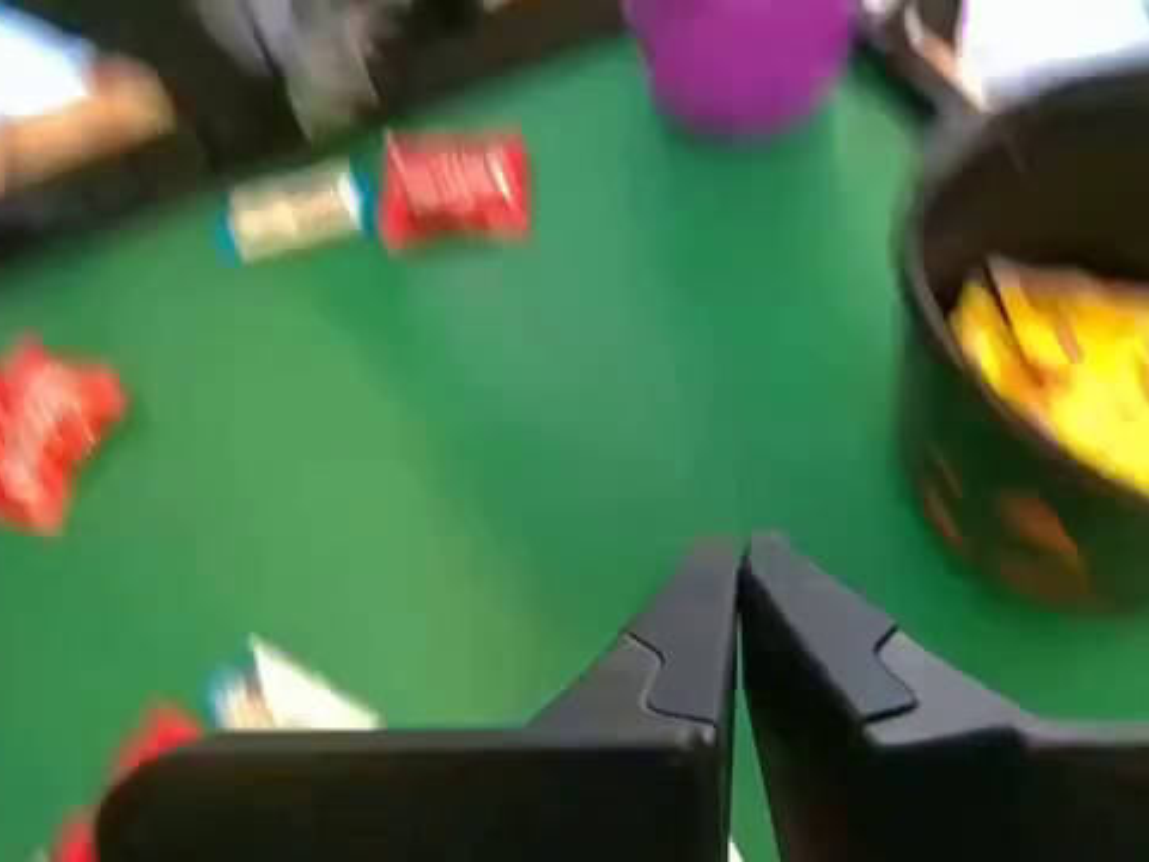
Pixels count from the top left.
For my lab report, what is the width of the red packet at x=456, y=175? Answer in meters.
0.087 m
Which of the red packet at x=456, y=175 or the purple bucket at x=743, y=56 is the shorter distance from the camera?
The purple bucket
